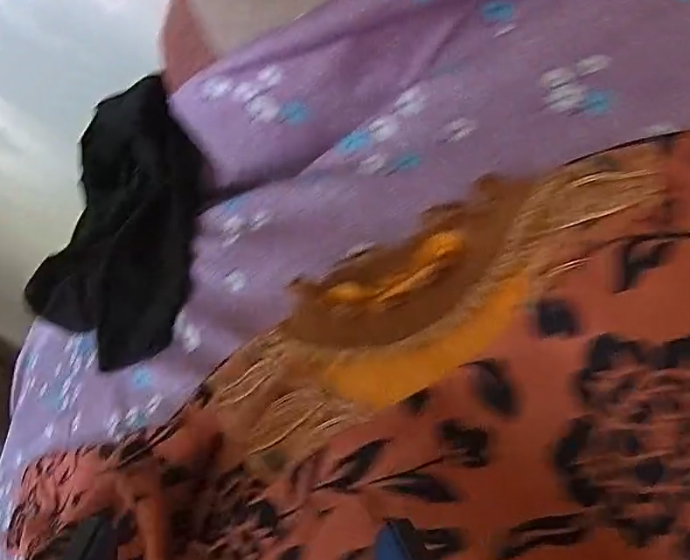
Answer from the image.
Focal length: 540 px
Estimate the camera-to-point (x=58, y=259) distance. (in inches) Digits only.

22.2

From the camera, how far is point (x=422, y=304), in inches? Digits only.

11.1

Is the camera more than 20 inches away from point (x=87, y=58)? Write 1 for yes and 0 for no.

1

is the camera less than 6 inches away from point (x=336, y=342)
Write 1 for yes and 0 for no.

0

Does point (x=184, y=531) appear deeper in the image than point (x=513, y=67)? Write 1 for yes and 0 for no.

0

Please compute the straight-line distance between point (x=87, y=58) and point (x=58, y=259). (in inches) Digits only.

14.4

